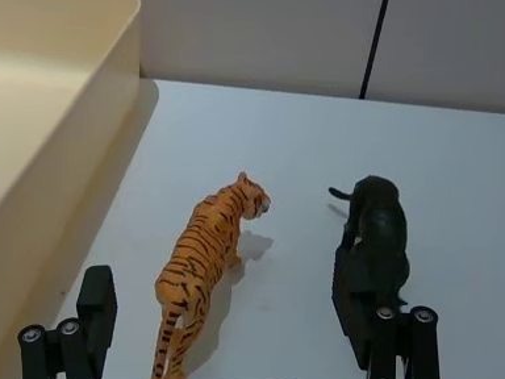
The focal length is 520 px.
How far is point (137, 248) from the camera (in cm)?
28.8
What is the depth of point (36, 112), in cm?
38.6
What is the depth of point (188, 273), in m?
0.21
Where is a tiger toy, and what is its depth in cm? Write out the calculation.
Position in the image: (205, 245)
Edges: (152, 366), (245, 176)
Span in the image = sqrt((245 - 152)^2 + (366 - 176)^2) = 212 px
Actual span: about 9.8 cm
Distance = focal length * actual span / span in the image = 520 * 9.8 / 212 = 24.0 cm
